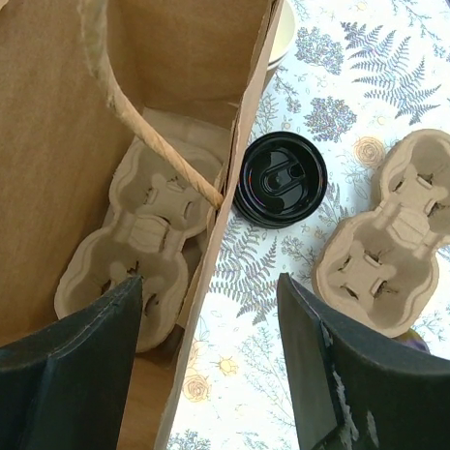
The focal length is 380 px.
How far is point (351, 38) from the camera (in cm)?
46.5
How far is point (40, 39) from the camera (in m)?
0.186
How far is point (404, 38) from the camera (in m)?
0.469
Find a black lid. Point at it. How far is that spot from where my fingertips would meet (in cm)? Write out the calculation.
Where the fingertips would meet: pixel (209, 285), depth ≈ 14.9 cm
Black lid: pixel (283, 178), depth ≈ 39.0 cm
Forward = object depth - fingertip depth = 39.0 - 14.9 = 24.1 cm
Right of the fingertips ≈ 7.3 cm
Down from the fingertips ≈ -7.8 cm
Total distance = √(forward² + right² + down²) = √(24.1² + 7.3² + (-7.8)²) = 26.4 cm
